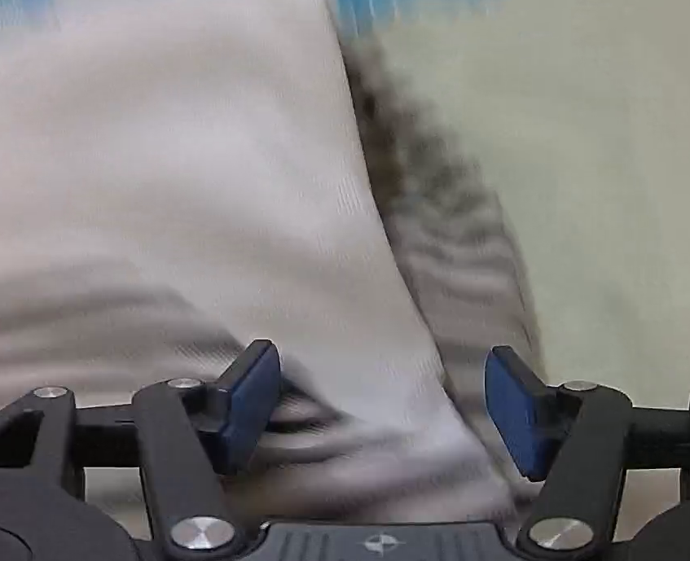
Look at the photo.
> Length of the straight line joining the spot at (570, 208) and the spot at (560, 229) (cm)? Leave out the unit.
1.2
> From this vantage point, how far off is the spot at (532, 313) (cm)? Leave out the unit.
22.1
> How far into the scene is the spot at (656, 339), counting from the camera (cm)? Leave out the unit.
20.3
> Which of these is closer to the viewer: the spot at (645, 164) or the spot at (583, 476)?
spot at (583, 476)
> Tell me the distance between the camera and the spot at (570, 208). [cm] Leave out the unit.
23.7
